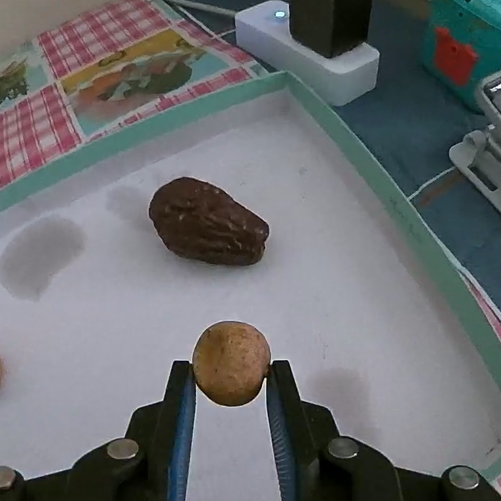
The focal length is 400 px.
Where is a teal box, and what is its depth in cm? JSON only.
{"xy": [484, 27], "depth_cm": 17.6}
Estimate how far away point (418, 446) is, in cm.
14.5
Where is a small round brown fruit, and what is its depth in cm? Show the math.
Location: (232, 372)
Edges: (222, 405), (239, 321)
Span in pixels = sqrt((239 - 222)**2 + (405 - 321)**2) = 86 px
True span ~ 2.5 cm
Depth = focal length * true span / span in pixels = 400 * 2.5 / 86 = 11.6 cm
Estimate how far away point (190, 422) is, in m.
0.100
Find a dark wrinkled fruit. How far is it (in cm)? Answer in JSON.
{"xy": [207, 221], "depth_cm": 17.4}
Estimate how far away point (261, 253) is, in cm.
18.1
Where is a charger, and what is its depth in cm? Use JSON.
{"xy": [330, 7], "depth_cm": 19.3}
